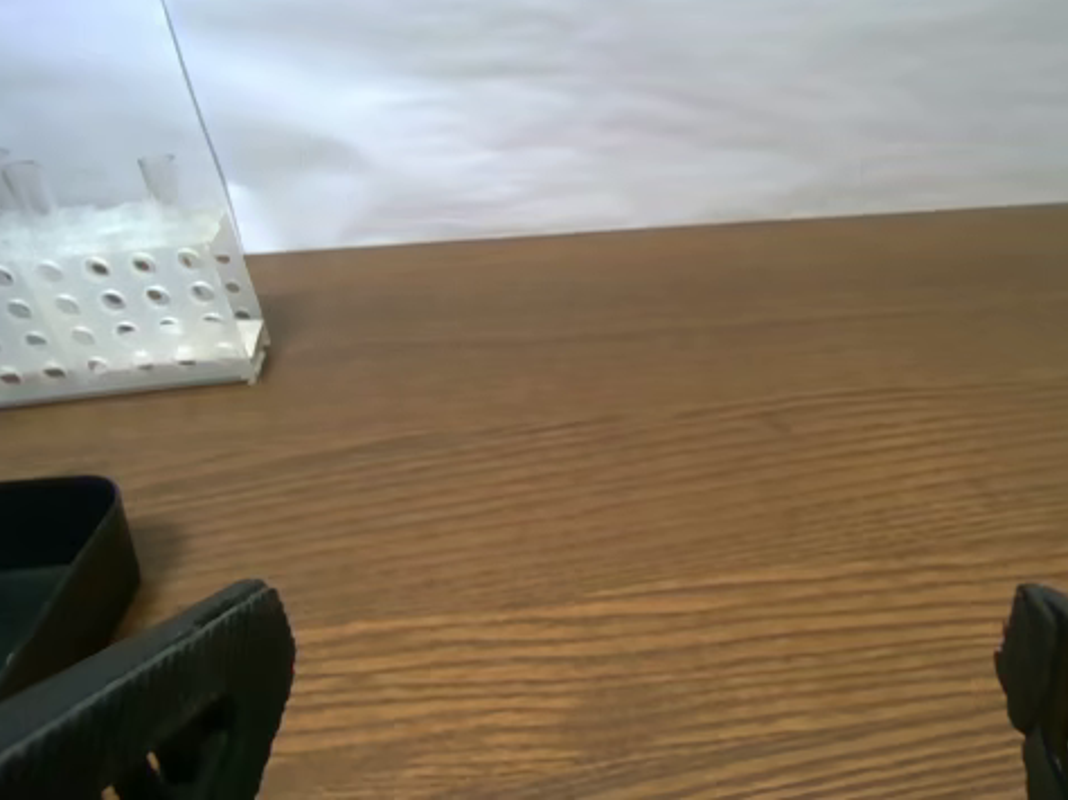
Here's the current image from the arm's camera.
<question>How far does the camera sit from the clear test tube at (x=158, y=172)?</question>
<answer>533 millimetres</answer>
